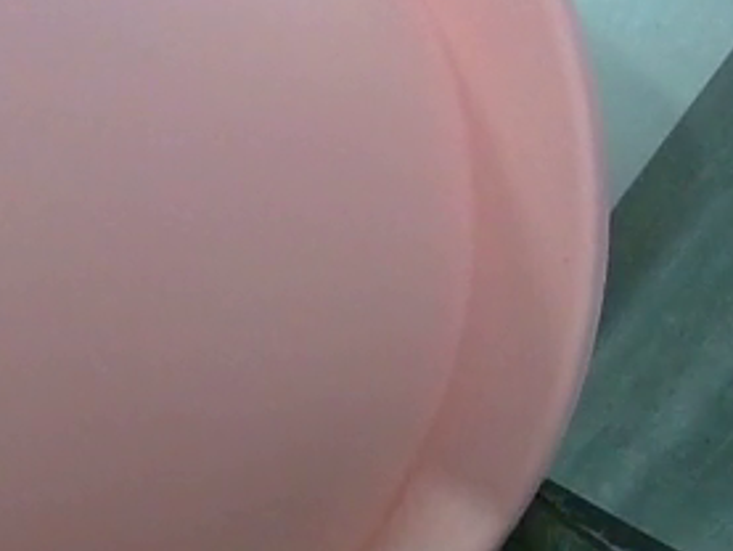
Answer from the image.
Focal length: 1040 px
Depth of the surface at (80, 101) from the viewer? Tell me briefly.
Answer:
9.8 cm, roughly.
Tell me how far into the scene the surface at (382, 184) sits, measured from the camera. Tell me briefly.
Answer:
11.6 cm.
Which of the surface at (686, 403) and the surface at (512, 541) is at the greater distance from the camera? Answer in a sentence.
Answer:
It would be the surface at (686, 403).
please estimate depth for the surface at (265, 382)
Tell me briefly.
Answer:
10.7 cm, roughly.
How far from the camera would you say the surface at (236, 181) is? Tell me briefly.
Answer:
Roughly 10.7 cm.
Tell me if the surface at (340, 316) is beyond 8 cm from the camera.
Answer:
yep
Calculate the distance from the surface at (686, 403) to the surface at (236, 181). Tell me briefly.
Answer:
~11.0 cm
